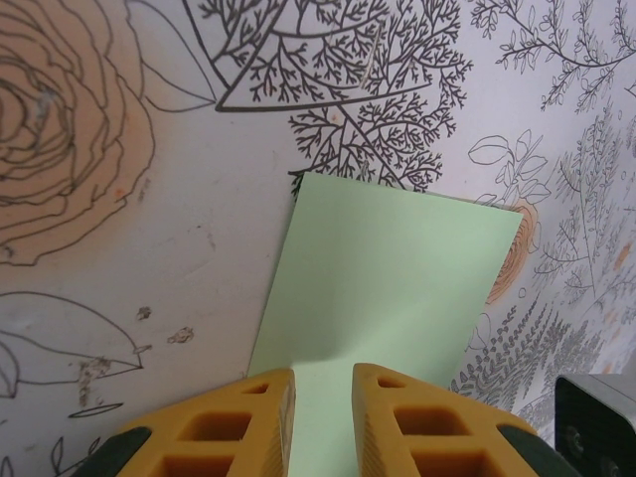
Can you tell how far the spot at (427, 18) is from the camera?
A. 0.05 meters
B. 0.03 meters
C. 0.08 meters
C
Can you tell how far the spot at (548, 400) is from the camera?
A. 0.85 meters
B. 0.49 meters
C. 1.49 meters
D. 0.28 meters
D
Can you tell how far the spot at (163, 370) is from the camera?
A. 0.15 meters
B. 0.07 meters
B
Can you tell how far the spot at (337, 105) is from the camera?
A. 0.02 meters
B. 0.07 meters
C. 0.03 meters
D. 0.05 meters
B
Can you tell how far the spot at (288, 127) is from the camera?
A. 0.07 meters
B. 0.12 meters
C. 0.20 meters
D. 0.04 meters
A
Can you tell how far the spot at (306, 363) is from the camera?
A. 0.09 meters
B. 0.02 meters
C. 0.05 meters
A
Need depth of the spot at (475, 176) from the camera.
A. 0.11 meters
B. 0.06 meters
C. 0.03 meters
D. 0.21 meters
A
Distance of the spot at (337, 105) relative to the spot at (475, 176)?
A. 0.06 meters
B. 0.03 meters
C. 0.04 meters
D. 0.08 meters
A
